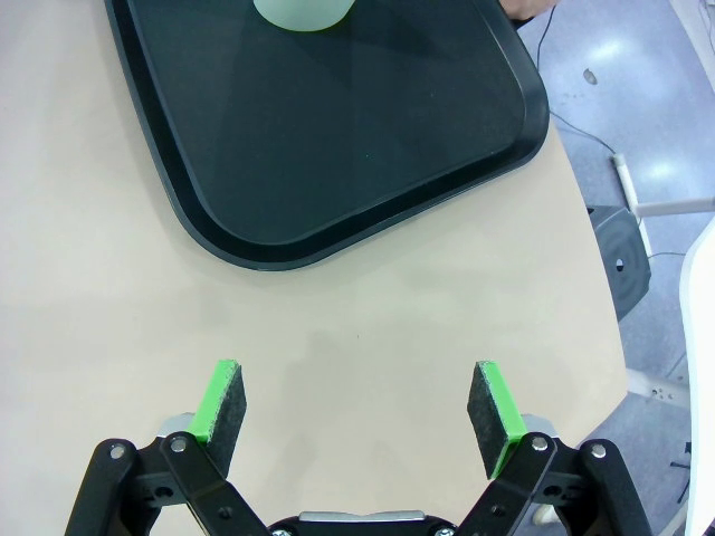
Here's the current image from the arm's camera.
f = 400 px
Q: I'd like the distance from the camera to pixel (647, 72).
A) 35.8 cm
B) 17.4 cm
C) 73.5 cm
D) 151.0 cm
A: D
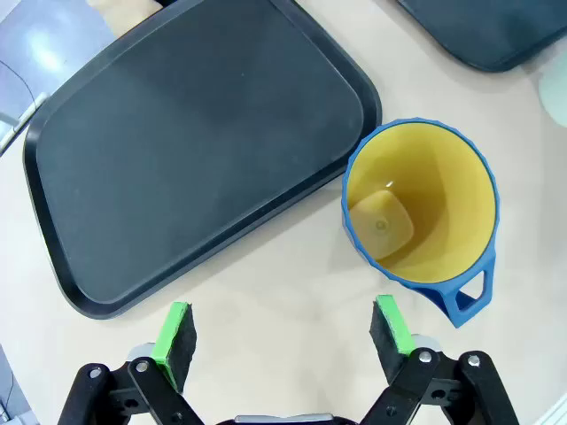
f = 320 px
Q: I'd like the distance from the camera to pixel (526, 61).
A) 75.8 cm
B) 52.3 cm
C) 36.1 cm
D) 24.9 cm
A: D
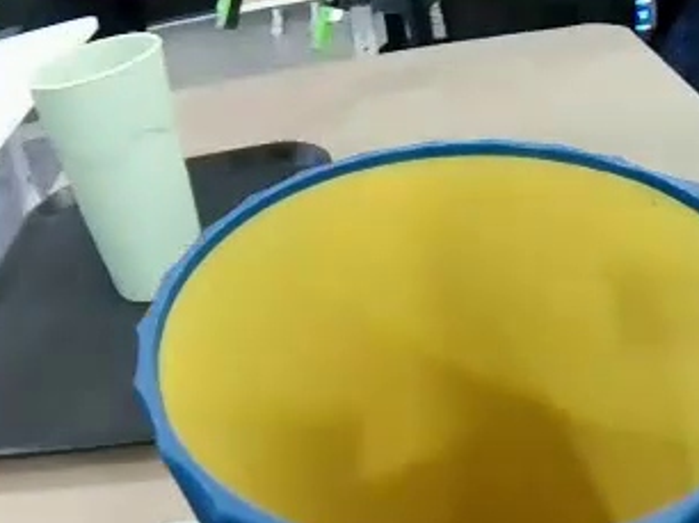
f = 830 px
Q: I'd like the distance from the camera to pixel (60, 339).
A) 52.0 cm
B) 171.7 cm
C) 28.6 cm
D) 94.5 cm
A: A
